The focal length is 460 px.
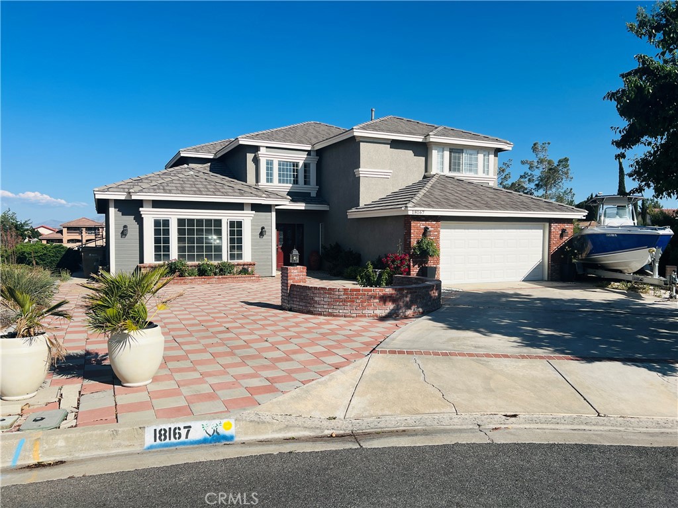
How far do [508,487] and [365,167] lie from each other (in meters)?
16.4

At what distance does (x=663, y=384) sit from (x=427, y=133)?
1608cm

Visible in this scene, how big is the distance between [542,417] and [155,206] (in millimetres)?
15716

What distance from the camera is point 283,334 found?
8961 millimetres

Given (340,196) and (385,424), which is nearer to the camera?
(385,424)

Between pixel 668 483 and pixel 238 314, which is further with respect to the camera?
pixel 238 314

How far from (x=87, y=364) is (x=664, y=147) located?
11.8m

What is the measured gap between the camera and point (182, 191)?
1780 centimetres

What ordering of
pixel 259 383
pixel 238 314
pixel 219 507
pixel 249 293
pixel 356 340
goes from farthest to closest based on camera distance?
1. pixel 249 293
2. pixel 238 314
3. pixel 356 340
4. pixel 259 383
5. pixel 219 507

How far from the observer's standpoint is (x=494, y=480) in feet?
13.1

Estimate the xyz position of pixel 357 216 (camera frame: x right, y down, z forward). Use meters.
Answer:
(0.76, -1.57, 19.20)

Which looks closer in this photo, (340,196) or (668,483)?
(668,483)

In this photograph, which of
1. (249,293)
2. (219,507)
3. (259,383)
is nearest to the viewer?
(219,507)

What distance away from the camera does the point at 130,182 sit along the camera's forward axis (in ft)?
58.3

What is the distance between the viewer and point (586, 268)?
18.2 m

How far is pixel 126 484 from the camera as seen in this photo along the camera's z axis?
3869 mm

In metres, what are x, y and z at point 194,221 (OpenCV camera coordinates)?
(-5.73, -1.27, 18.17)

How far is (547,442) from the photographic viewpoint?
4.81 metres

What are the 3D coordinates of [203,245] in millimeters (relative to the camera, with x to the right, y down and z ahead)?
(-5416, -358, 18359)

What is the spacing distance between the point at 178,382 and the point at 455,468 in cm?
378

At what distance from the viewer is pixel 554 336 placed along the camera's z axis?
9016 millimetres

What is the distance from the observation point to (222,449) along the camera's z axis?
4586 millimetres

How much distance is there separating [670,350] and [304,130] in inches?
785
